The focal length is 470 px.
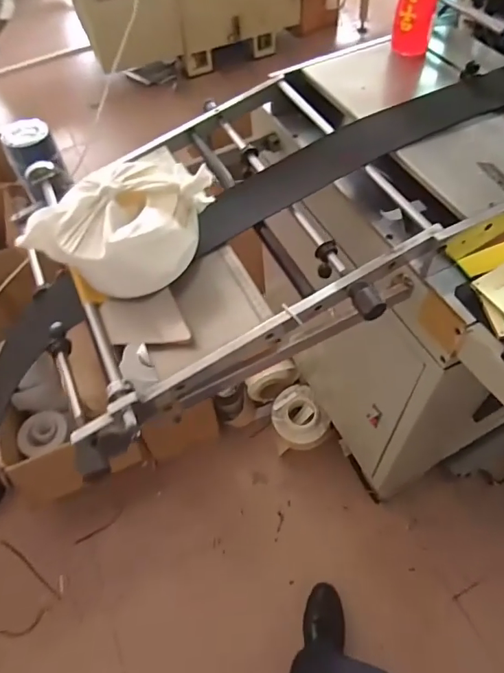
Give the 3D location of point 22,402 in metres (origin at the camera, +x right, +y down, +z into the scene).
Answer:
(-0.646, 0.181, 1.374)

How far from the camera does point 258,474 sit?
1400 millimetres

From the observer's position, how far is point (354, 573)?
4.053 ft

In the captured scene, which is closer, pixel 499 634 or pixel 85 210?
pixel 85 210

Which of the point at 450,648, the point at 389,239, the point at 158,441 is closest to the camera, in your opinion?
the point at 389,239

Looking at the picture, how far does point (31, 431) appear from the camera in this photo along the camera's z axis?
1.295m

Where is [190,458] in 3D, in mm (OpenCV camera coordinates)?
(-180, 355, 1437)

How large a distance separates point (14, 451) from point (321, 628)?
86.9 centimetres

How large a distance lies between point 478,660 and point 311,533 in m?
0.458

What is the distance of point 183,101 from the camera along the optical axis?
2468mm

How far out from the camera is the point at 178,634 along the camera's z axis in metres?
1.230

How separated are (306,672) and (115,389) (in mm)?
933

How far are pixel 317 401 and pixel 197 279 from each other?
2.607ft

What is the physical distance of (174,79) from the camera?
2.418m

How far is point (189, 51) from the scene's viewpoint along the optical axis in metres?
2.344

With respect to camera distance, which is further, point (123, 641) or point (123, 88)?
point (123, 88)

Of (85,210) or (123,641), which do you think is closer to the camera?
(85,210)

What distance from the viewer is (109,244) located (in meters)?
0.506

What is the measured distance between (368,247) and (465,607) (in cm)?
97.6

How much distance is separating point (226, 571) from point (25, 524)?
589 millimetres

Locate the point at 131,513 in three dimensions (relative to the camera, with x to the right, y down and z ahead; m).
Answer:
(-0.335, 0.488, 1.374)

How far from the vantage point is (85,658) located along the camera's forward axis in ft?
4.009

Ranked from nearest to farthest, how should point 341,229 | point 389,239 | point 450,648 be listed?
point 389,239 < point 341,229 < point 450,648
